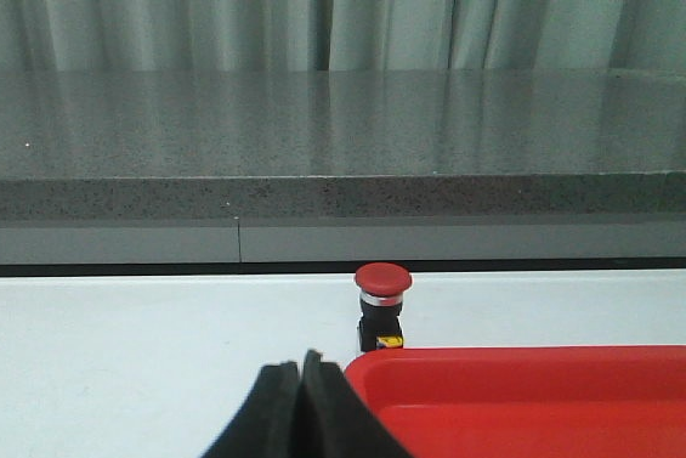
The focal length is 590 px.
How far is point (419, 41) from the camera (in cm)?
108.2
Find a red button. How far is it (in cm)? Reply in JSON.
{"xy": [385, 280], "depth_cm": 39.3}
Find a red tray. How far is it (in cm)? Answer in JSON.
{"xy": [562, 440], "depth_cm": 36.4}
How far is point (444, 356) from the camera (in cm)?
39.1
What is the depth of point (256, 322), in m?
0.490
